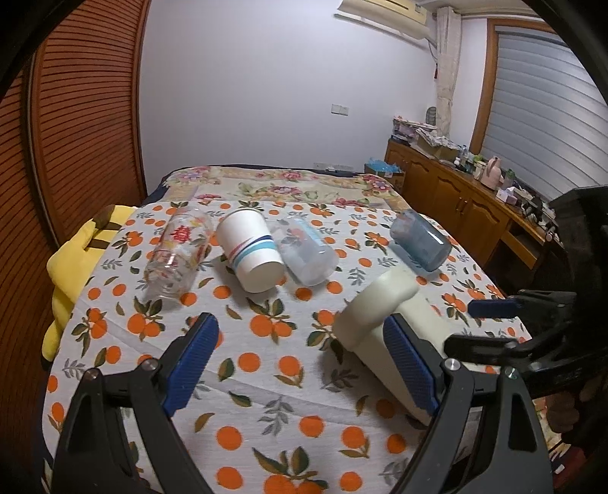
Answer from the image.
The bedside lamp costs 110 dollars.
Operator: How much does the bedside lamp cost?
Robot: The bedside lamp costs 110 dollars.
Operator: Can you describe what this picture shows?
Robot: A black gripper with blue pads reaches over a bed with several cups and containers lying on it, in a room with wooden furniture and a window with closed blinds.
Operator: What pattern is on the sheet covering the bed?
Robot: The sheet has a print of orange fruits and leaves on a pale background.
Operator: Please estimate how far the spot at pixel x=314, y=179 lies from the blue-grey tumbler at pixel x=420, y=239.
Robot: 1.10 metres.
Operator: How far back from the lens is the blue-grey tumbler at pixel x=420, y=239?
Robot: 0.33 metres.
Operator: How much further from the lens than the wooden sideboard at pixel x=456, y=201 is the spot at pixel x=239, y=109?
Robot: 0.35 metres.
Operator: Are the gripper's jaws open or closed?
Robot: They are open.
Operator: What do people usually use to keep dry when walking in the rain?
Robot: An umbrella
